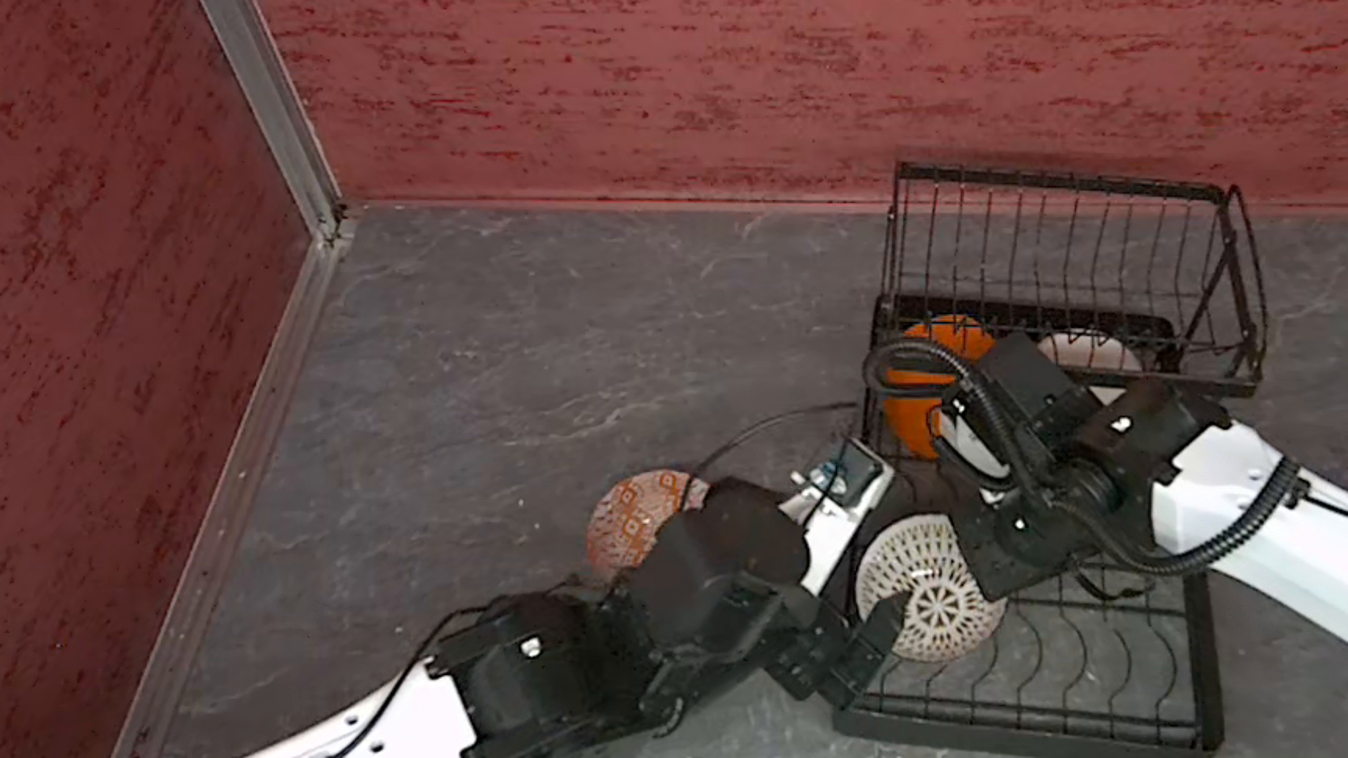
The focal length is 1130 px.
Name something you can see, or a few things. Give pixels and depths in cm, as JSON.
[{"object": "black wire dish rack", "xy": [1114, 658], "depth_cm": 90.6}]
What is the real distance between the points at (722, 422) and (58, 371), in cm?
52.8
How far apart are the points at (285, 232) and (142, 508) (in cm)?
37.0
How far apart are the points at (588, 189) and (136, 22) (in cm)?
45.9
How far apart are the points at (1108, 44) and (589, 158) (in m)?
0.550
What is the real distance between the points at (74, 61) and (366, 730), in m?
0.649
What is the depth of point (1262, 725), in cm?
88.3
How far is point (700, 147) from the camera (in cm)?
120.4
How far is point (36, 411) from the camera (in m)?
0.815
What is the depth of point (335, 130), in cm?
119.1
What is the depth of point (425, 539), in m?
0.981
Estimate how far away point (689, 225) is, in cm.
123.3
